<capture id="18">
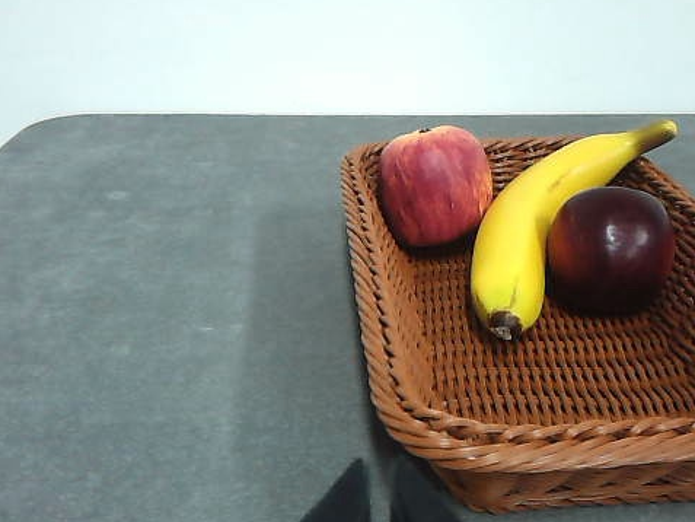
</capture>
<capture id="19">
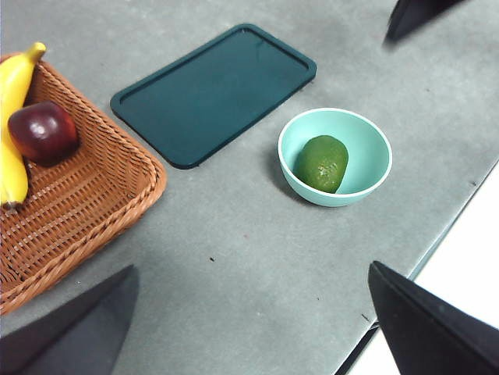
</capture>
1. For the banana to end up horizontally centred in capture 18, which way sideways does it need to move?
left
